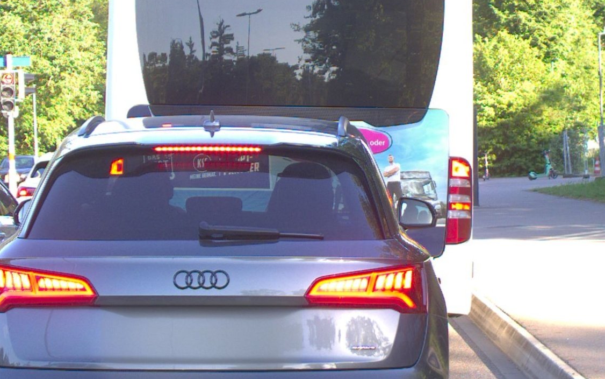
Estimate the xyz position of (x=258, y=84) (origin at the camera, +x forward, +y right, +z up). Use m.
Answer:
(12.35, -0.29, 0.70)

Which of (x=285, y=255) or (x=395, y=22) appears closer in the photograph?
(x=285, y=255)

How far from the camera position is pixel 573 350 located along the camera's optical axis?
485 inches

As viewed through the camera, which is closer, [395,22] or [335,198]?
[335,198]

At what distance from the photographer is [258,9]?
40.5 ft

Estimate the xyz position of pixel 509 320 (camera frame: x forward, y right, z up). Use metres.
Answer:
(14.98, 1.68, -1.06)

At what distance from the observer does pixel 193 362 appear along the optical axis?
6.58m

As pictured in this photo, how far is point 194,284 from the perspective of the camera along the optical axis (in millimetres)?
6605

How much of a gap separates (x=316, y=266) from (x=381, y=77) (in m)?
5.78

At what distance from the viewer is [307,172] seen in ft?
22.9

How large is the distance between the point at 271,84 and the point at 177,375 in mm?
6024

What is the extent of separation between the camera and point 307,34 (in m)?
12.3

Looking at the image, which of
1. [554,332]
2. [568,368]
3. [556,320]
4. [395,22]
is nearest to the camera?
[568,368]

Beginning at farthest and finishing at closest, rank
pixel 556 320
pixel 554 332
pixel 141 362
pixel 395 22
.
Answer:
pixel 556 320 > pixel 554 332 > pixel 395 22 > pixel 141 362

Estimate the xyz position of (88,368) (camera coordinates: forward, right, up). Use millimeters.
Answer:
(6531, -758, -629)

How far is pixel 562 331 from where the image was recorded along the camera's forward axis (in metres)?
13.4

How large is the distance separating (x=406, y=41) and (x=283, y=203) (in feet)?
18.9

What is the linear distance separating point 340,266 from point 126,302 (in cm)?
78

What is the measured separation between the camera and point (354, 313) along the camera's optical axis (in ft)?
22.0

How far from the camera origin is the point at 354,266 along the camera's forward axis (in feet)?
21.8

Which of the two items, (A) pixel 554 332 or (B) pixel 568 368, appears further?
(A) pixel 554 332

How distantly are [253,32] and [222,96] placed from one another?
48 cm

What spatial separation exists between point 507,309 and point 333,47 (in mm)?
4102
